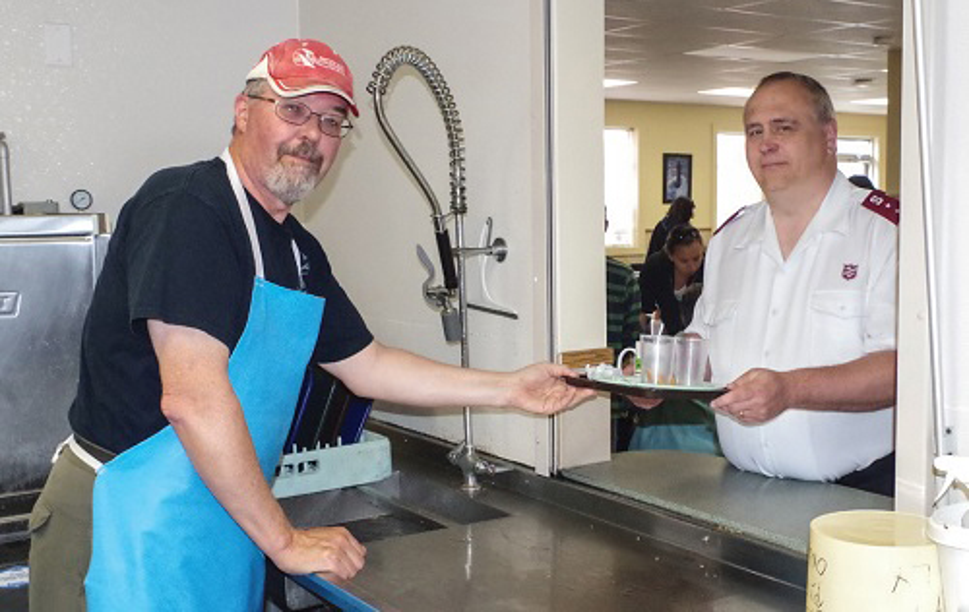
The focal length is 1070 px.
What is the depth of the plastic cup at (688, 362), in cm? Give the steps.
Edges: (691, 333), (690, 386)
Physical size ~ 9.1 cm
Apparent size = sqrt((691 - 690)**2 + (386 - 333)**2) = 53 px
Distance from the camera = focal length * physical size / apparent size = 1070 * 9.1 / 53 = 183.7 cm
